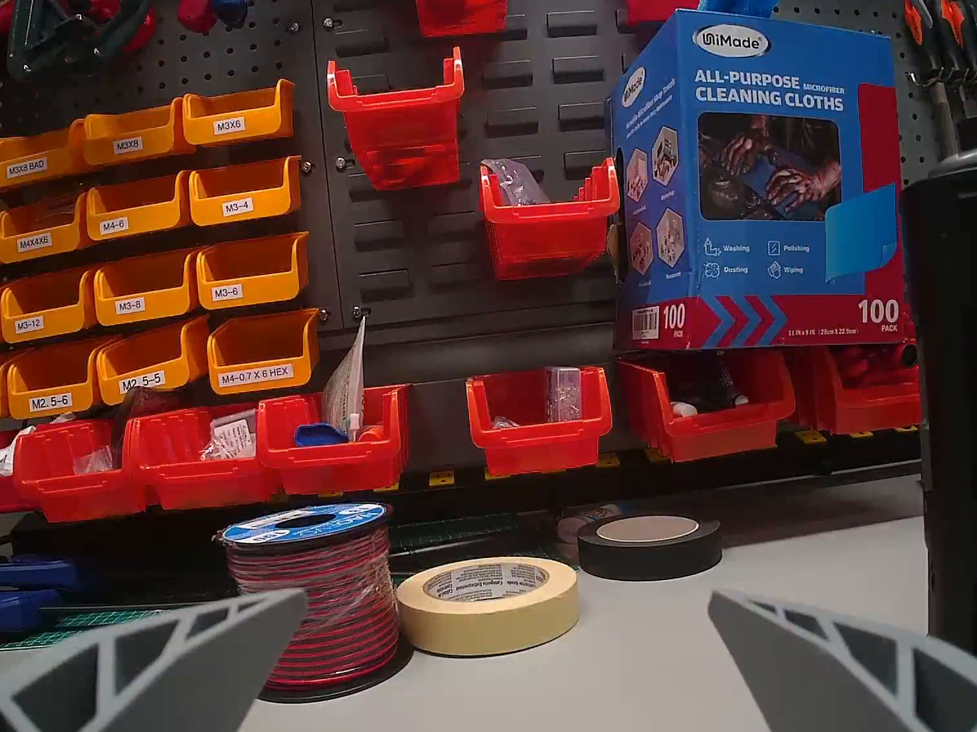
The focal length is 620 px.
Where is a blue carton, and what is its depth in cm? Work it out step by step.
Position in the image: (755, 127)
Edges: (757, 19), (764, 346)
Size in pixels = √((764 − 757)² + (346 − 19)²) = 327 px
Physical size ≈ 23.3 cm
Depth = focal length × physical size ÷ size in pixels = 620 × 23.3 ÷ 327 = 44.2 cm
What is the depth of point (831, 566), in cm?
42.6
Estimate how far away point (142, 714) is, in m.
0.069
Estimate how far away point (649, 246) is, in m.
0.487
